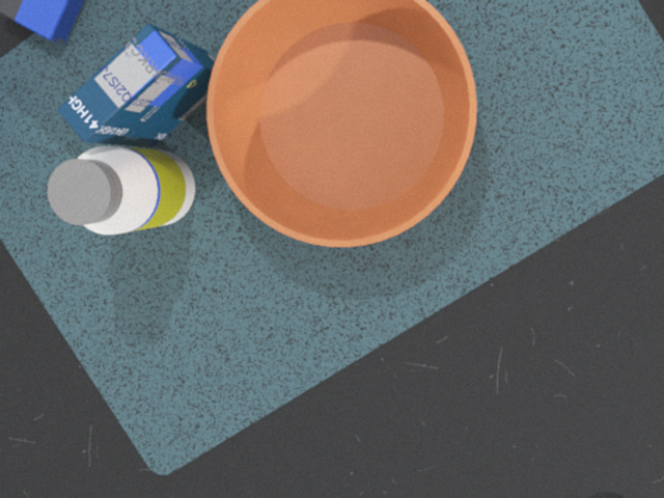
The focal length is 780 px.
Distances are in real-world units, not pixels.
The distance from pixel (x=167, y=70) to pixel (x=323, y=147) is 4 inches.
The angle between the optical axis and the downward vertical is 11°.
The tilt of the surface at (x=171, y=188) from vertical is 0°.
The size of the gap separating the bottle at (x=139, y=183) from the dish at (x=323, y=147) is 1 inch.
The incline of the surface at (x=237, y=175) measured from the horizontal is 84°.
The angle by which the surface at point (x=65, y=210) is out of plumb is 90°.
